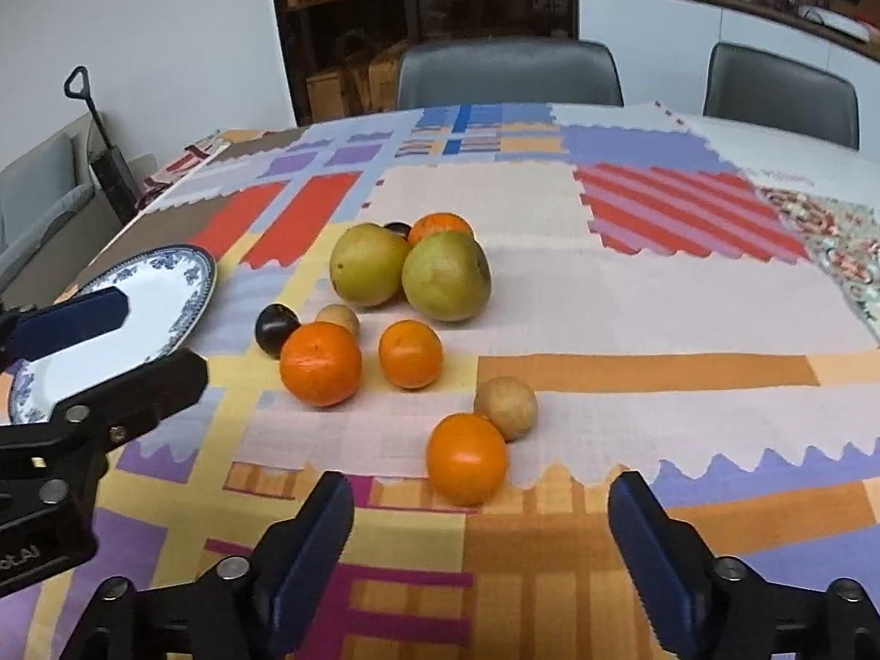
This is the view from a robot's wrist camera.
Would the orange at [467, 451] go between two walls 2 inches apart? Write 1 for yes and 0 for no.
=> 1
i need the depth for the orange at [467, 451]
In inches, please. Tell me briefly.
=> The orange at [467, 451] sits 6.4 inches from the camera.
